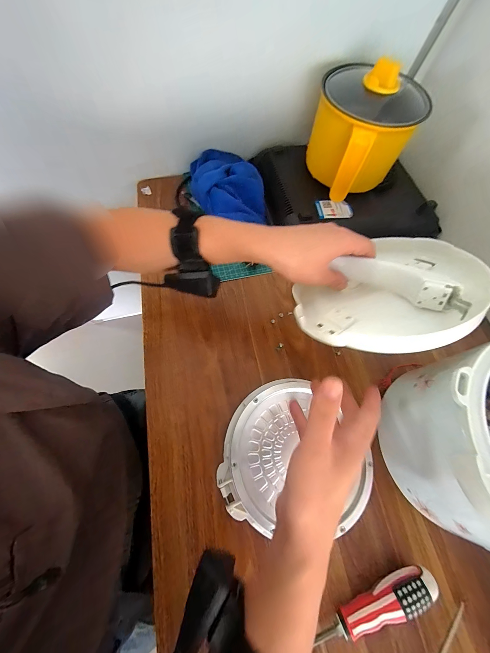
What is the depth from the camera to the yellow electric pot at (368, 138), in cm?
42.2
